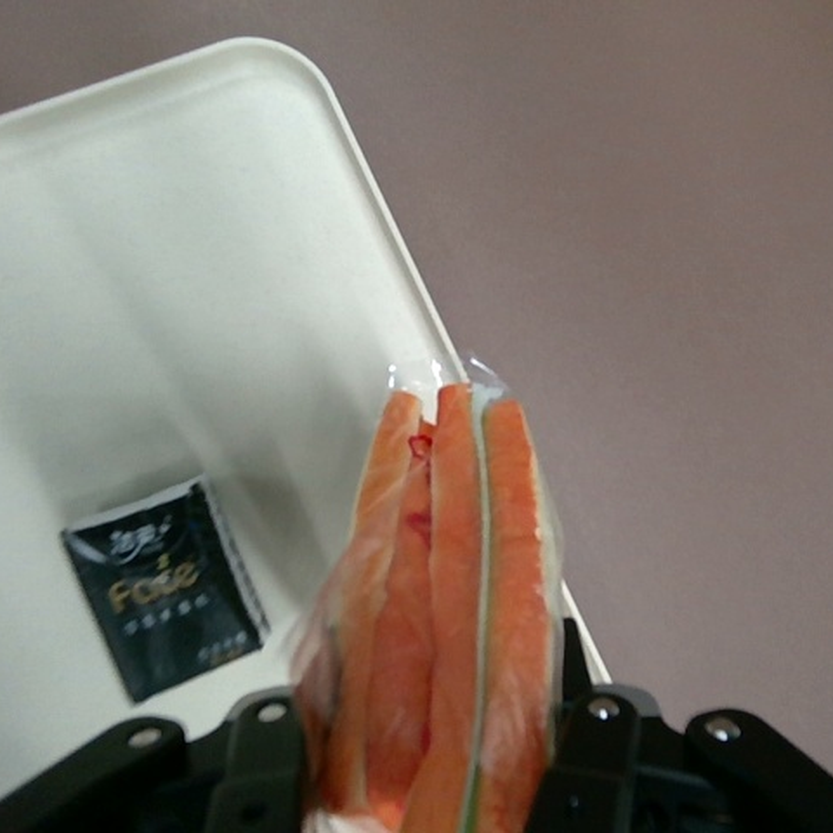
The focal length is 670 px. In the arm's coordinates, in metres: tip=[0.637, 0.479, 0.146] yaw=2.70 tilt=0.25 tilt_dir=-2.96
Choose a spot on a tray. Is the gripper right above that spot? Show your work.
Tray: pixel (132, 280)
Going straight down, the gripper lands at: (460, 647)
Gap right in the image ≈ -0.116 m
Gap up in the image ≈ 0.117 m
Image right, in the arm's axes = (cos(yaw), sin(yaw)) = (cos(2.70), sin(2.70)) = (-0.904, 0.427)
Image up, in the arm's axes = (-sin(yaw), cos(yaw)) = (-0.427, -0.904)
Move = gap right × image right + gap up × image up = -0.116 × (-0.904, 0.427) + 0.117 × (-0.427, -0.904) = (0.055, -0.155) m
Goal = tip + move = (0.637, 0.479) + (0.055, -0.155) = (0.692, 0.324) m
Distance to move = √(0.055² + (-0.155)²) = 0.164 m
Lined up (within 0.02 m)? 0.164 ≥ 0.02, so no
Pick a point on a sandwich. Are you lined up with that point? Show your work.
Sandwich: pixel (445, 608)
Going straight down, the gripper lands at: (460, 647)
Gap right in the image ≈ -0.007 m
Gap up in the image ≈ 0.019 m
Image right, in the arm's axes = (cos(yaw), sin(yaw)) = (cos(2.70), sin(2.70)) = (-0.904, 0.427)
Image up, in the arm's axes = (-sin(yaw), cos(yaw)) = (-0.427, -0.904)
Move = gap right × image right + gap up × image up = -0.007 × (-0.904, 0.427) + 0.019 × (-0.427, -0.904) = (-0.002, -0.020) m
Goal = tip + move = (0.637, 0.479) + (-0.002, -0.020) = (0.635, 0.459) m
Distance to move = √((-0.002)² + (-0.020)²) = 0.02010 m
Lined up (within 0.02 m)? 0.02010 ≥ 0.02, so no
